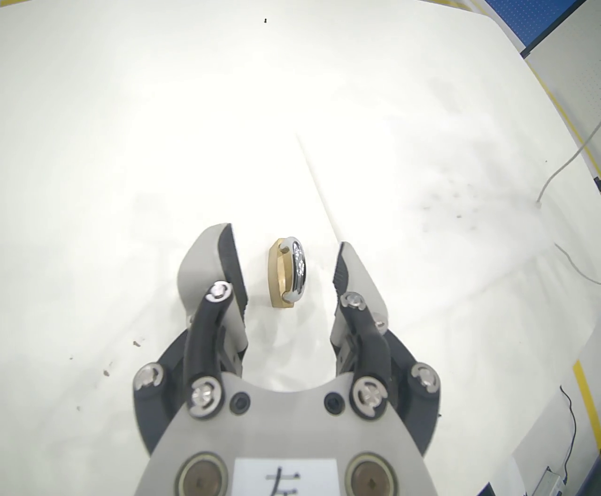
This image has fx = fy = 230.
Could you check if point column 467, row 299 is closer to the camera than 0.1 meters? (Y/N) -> N
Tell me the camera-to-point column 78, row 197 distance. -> 0.150 meters
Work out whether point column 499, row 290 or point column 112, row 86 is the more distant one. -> point column 499, row 290
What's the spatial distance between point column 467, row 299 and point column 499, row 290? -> 0.054 meters
